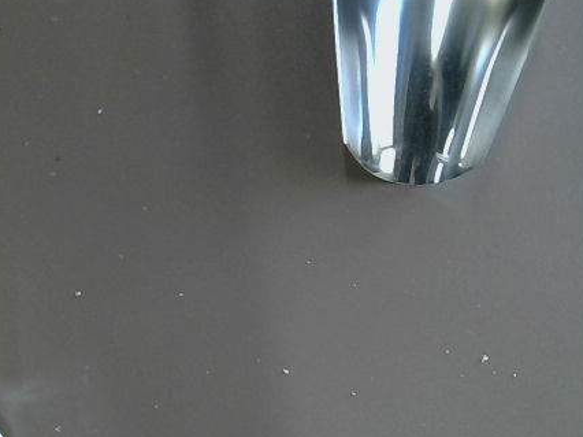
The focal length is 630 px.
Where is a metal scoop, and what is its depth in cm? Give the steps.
Location: (433, 54)
Endpoints: (340, 83), (515, 83)
Size in the image = 515 - 340 = 175 px
Physical size ≈ 8.0 cm
Distance from the camera = focal length · physical size / size in the image = 630 · 8.0 / 175 = 28.8 cm
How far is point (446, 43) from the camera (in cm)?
28.8
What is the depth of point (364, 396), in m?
0.331
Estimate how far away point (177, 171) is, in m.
0.329
